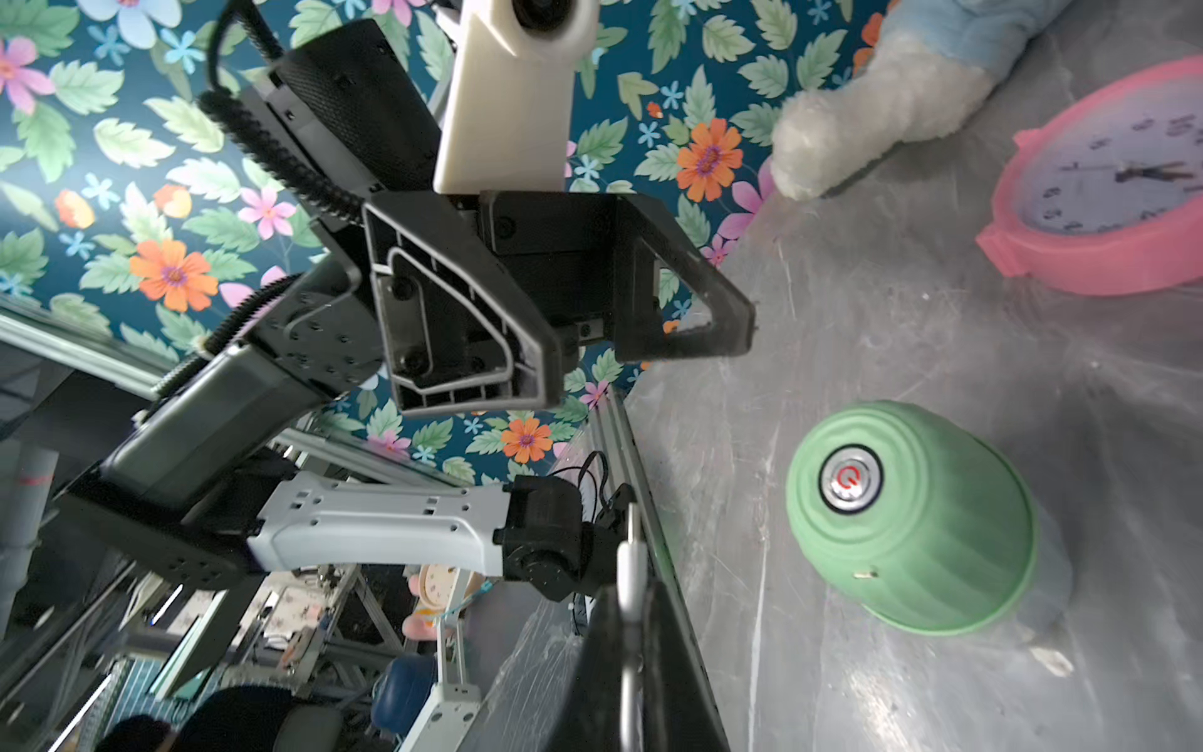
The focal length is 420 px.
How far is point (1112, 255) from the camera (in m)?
0.199
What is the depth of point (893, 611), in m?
0.164
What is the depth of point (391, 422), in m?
0.680
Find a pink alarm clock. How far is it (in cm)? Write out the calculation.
Position in the image: (1096, 225)
Opposite edges: (1090, 96), (1090, 294)
Span in pixels = 294 - 96 = 198 px
Actual span ≈ 10.3 cm
Distance from the camera = focal length * actual span / span in pixels = 420 * 10.3 / 198 = 21.8 cm
